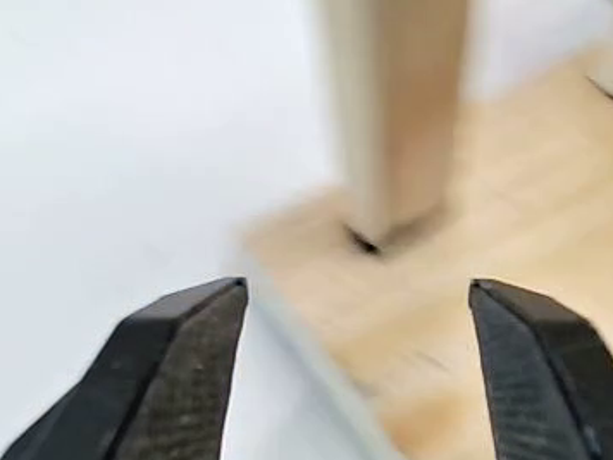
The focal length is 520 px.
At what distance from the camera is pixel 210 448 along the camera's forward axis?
0.083m

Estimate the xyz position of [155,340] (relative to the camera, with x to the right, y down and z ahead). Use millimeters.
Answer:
(-20, 15, 71)

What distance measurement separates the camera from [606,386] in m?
0.060

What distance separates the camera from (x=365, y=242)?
152 millimetres

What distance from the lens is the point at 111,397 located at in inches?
2.50

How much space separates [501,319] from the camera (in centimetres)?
7.9

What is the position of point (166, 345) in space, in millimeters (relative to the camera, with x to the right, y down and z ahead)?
(-19, 15, 71)

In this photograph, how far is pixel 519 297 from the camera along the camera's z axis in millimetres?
81

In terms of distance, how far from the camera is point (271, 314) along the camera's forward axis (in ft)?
0.545

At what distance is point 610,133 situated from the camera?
186 millimetres

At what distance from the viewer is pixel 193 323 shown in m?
0.078

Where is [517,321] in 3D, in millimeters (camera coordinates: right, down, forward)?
(31, 13, 74)
